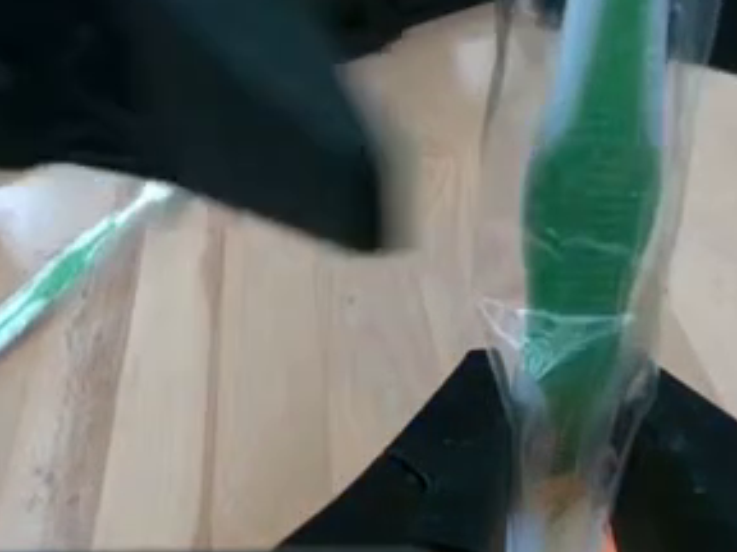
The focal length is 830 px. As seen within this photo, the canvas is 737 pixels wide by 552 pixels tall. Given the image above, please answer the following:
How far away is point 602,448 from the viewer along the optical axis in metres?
0.084

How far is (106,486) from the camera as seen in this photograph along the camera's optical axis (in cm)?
34.2

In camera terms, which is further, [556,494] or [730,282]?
[730,282]

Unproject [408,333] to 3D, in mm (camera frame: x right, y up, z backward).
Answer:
(18, -24, -348)

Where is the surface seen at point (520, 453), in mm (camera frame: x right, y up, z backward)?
(16, -18, -84)

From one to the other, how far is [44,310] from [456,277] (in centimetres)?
22.1

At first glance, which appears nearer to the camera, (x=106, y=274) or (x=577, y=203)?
(x=577, y=203)

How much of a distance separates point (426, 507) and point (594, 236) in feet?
0.088

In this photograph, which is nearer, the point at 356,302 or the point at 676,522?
the point at 676,522

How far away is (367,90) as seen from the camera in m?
0.511

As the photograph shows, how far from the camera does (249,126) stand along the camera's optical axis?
0.072 m

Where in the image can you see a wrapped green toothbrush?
(597,136)

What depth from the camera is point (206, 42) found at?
71 millimetres

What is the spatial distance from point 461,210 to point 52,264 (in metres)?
0.217

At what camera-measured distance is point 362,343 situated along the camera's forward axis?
353 mm

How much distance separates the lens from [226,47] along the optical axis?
7.0cm

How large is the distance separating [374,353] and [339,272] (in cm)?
5.9

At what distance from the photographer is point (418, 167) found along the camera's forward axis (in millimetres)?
433
